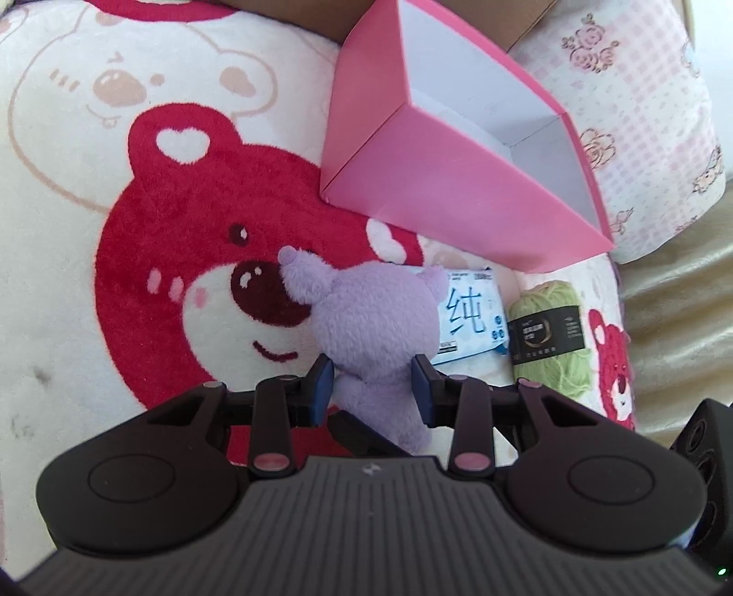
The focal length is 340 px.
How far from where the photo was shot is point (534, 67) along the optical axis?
33.7 centimetres

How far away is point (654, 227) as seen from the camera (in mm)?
542

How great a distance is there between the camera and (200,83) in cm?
21.1

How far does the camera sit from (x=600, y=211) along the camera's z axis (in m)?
0.312

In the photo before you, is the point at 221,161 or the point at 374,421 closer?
the point at 374,421

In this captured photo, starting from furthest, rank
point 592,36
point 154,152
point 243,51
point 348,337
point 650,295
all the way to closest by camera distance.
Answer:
point 650,295 → point 592,36 → point 243,51 → point 154,152 → point 348,337

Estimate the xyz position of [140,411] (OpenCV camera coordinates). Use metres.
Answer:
(-0.116, 0.066, 0.136)

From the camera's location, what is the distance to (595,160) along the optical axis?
0.438 meters

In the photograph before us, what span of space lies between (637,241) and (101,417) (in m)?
0.879

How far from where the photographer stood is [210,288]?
0.180 m

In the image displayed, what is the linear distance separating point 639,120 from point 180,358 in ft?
2.064

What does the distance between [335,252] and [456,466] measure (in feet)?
0.624

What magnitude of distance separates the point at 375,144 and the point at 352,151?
2.2cm

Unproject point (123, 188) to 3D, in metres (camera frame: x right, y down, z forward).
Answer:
(-0.150, -0.057, 0.164)

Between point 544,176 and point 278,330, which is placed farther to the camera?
point 544,176

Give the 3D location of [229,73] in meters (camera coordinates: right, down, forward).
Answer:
(-0.115, -0.172, 0.227)

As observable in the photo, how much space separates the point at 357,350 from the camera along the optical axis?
0.463ft

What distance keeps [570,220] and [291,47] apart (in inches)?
11.86

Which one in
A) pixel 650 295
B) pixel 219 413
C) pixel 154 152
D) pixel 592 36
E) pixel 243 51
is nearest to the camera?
pixel 219 413

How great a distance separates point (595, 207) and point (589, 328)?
20.6 cm

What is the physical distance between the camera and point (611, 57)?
28.6cm

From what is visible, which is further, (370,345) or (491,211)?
(491,211)

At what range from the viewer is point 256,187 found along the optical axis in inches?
8.49
